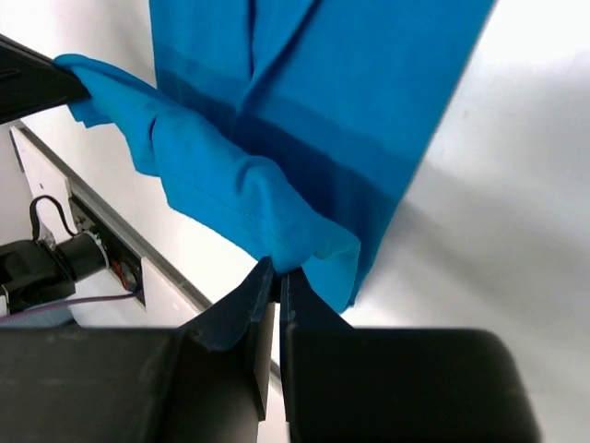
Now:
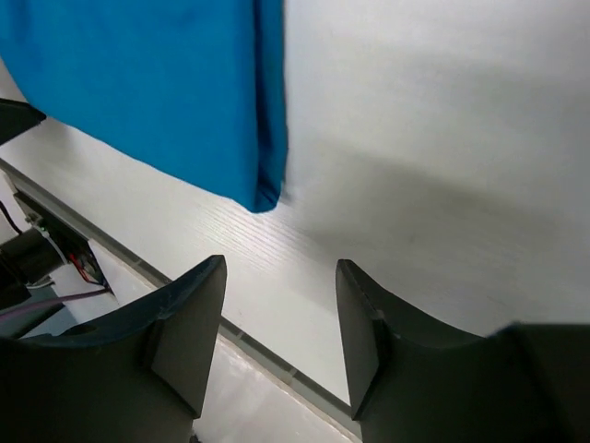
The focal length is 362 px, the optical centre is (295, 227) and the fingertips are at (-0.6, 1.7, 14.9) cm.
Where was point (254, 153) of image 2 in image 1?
[352, 283]
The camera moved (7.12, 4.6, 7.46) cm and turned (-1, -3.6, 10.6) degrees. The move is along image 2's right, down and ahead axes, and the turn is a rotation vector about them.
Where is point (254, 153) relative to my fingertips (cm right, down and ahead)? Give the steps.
In image 1: (352, 283)
Lens distortion: small
Corrected for the turn = (352, 283) rotated by (1, 3.6, -10.6) degrees = (384, 264)
Disparity in x = 384 - 254 = 130 px
Pixels from centre = 384 - 295 = 89 px
Depth = (focal length * move right - pixels from centre * move ahead) / disparity = (362 * 7.12 - 89 * 7.46) / 130 = (2577.44 - 663.94) / 130 = 1913.5 / 130 = 14.7 cm
Right of the camera = (x - centre x) * depth / focal length = (254 - 295) * 14.7 / 362 = -1.7 cm
Down from the camera = (y - centre y) * depth / focal length = (153 - 227) * 14.7 / 362 = -3.0 cm
From the fingertips = (right, down, depth) - fingertips = (-1.7, -3.0, 14.7) - (-0.6, 1.7, 14.9) = (-1.1, -4.7, -0.2) cm
Would the fingertips close on that exact spot? no
